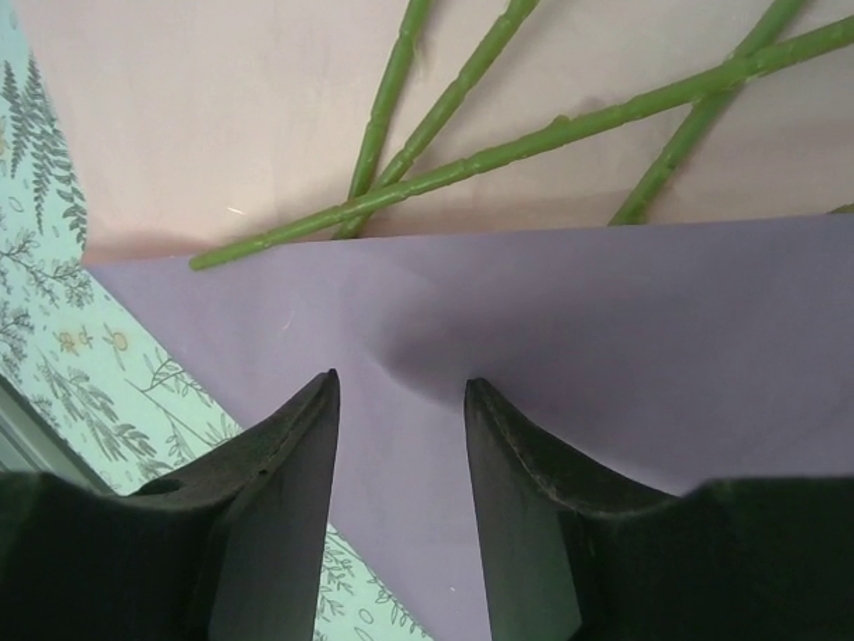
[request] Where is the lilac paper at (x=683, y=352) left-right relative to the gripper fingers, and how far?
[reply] 6.7 centimeters right or so.
